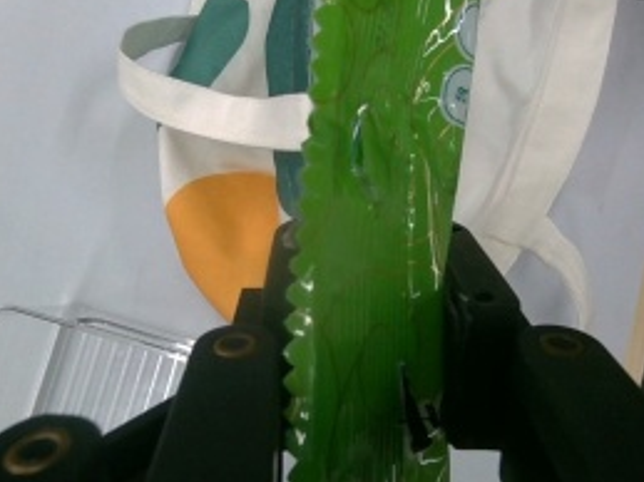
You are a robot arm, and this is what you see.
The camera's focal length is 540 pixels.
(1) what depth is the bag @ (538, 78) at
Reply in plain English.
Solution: I'd say 29.9 cm.
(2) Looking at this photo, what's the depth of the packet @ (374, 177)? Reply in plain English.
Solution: I'd estimate 7.8 cm.
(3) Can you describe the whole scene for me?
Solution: In the middle, the black jaws of a gripper hold a glossy green packet with a zigzag edge. Behind it, a fabric bag with white straps and patches of teal and orange lies on a pale surface. Off to the left there is a clear, ridged item that looks like a plastic tray.
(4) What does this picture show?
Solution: A black gripper is holding a shiny green packet upright in front of a cloth bag with white handles on a pale surface.
